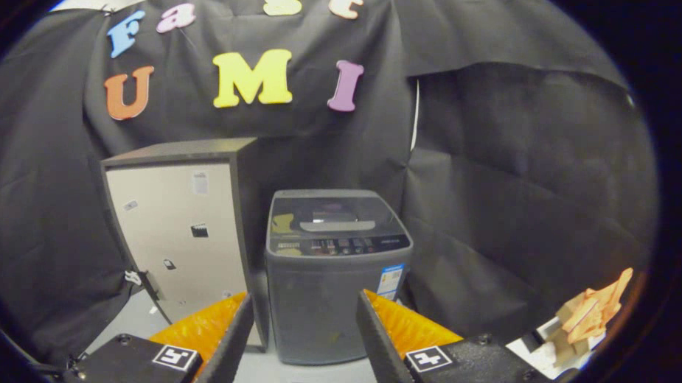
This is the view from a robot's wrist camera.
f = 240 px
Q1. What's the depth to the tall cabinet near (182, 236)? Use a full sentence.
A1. The tall cabinet near (182, 236) lies at roughly 316 millimeters from the camera.

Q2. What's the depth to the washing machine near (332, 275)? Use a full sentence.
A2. The washing machine near (332, 275) lies at roughly 334 millimeters from the camera.

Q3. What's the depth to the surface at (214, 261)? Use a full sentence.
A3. The surface at (214, 261) lies at roughly 335 millimeters from the camera.

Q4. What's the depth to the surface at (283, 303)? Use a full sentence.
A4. The surface at (283, 303) lies at roughly 341 millimeters from the camera.

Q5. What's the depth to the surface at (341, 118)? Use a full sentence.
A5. The surface at (341, 118) lies at roughly 805 millimeters from the camera.

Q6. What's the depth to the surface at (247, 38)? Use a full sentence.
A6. The surface at (247, 38) lies at roughly 621 millimeters from the camera.

